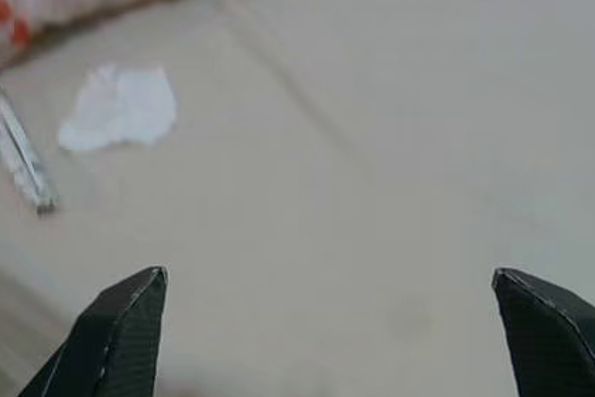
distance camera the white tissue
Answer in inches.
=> 19.6
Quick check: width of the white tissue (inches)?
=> 3.4
